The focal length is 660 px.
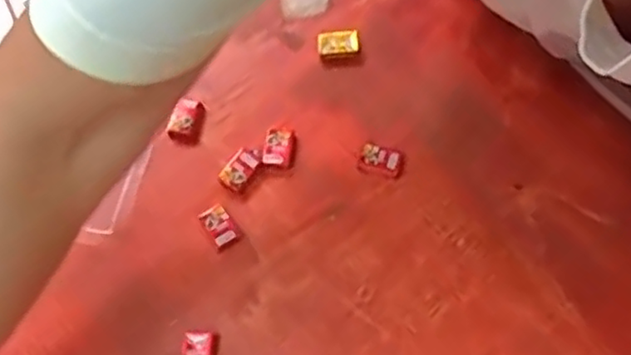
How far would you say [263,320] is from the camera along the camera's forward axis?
1.223 ft

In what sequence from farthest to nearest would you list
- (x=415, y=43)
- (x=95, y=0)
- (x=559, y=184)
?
(x=415, y=43)
(x=559, y=184)
(x=95, y=0)

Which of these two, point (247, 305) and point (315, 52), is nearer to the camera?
point (247, 305)

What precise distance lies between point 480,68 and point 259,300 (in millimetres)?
207

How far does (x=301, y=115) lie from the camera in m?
0.421

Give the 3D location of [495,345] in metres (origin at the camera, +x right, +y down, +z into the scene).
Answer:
(0.099, 0.093, 0.361)

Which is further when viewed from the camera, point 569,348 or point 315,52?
point 315,52

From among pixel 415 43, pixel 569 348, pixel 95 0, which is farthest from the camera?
pixel 415 43

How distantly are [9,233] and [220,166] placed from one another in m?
0.146

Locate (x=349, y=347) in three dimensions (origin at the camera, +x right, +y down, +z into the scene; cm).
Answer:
(1.9, 9.5, 36.6)

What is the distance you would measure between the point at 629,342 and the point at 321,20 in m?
0.271

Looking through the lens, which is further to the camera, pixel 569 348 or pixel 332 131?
pixel 332 131

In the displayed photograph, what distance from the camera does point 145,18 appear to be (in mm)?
251

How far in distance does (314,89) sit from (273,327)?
15.4 centimetres

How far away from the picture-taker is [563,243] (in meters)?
0.383

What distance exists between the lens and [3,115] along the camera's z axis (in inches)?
10.57

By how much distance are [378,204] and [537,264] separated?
98 mm

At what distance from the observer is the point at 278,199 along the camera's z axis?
1.321ft

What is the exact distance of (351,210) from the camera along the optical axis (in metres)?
0.398

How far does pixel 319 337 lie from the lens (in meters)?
0.368

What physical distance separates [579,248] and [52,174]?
288 millimetres

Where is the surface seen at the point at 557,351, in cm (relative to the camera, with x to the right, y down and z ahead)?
(13.2, 9.5, 35.8)

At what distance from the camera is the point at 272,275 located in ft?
1.258
